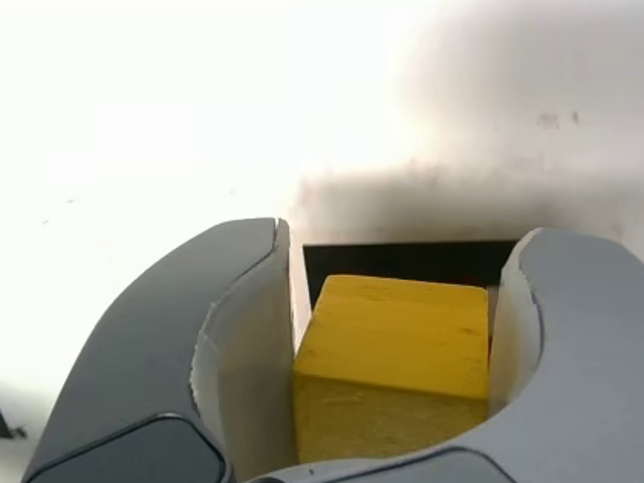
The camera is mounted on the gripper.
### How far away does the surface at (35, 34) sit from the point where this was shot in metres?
0.198 m

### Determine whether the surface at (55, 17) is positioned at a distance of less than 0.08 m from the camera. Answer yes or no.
no

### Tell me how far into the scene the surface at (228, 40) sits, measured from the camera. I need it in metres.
0.189 m

